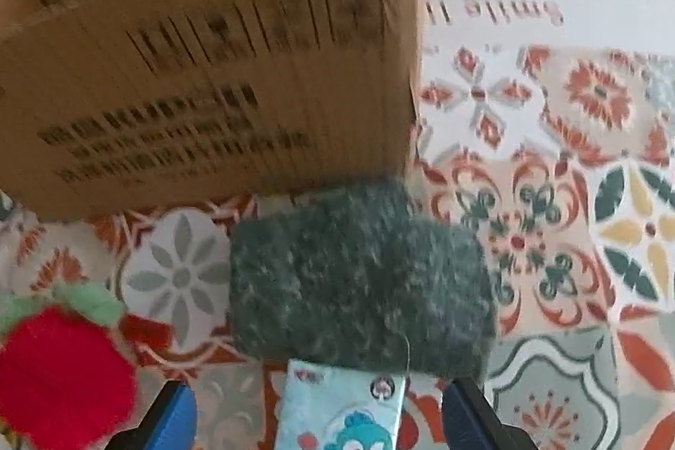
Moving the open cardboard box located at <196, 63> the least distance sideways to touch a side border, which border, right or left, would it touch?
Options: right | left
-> left
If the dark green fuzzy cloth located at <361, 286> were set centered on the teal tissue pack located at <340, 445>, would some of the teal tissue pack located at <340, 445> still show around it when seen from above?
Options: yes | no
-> no
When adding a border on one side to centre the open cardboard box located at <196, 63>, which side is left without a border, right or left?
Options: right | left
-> right
